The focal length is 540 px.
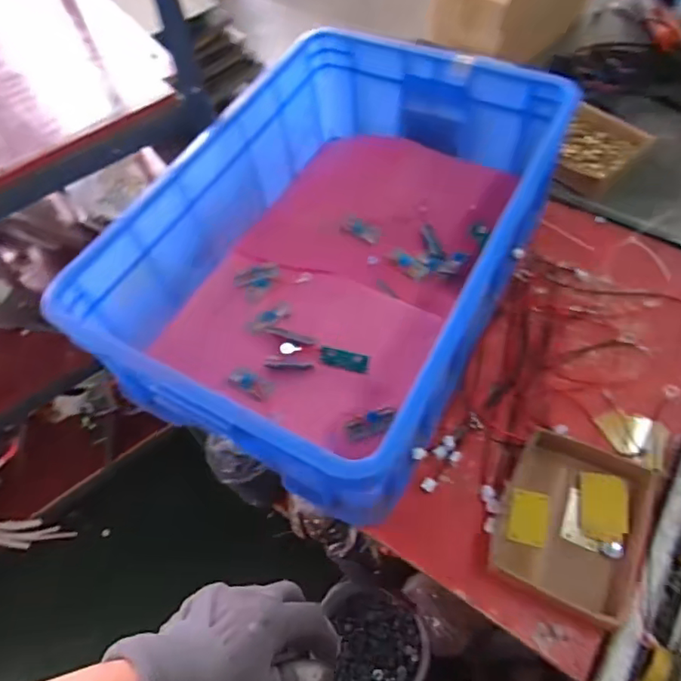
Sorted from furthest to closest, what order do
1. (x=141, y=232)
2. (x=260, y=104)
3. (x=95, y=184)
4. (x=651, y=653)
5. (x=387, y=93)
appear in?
(x=95, y=184) > (x=387, y=93) > (x=260, y=104) > (x=141, y=232) > (x=651, y=653)

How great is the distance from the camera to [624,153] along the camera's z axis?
0.869 metres

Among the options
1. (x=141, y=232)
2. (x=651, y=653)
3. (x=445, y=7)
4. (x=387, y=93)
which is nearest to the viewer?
(x=651, y=653)

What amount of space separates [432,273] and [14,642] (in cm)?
119.5

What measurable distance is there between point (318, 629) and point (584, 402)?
1.548 ft

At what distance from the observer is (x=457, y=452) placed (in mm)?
657

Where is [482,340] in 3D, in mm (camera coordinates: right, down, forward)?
(197, -1, 752)

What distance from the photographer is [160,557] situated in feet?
4.259

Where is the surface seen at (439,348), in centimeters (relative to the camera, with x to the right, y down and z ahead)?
(9.5, 0.8, 52.0)

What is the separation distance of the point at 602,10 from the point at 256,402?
115.4cm

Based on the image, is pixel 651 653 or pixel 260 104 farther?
pixel 260 104

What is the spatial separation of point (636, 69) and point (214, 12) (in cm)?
160.0

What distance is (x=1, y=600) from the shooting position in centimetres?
120.4

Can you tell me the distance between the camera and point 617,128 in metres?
0.886

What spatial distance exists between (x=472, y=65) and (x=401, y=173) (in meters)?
0.180

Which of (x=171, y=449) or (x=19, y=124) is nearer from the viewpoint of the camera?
(x=19, y=124)

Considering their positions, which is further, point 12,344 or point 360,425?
point 12,344

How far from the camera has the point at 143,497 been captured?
131.6 cm

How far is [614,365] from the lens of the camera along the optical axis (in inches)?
28.52

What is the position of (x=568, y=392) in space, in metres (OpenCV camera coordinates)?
(0.292, 0.066, 0.690)

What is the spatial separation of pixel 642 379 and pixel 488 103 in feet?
1.417

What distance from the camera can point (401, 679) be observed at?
1.179 meters

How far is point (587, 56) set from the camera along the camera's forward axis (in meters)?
1.068
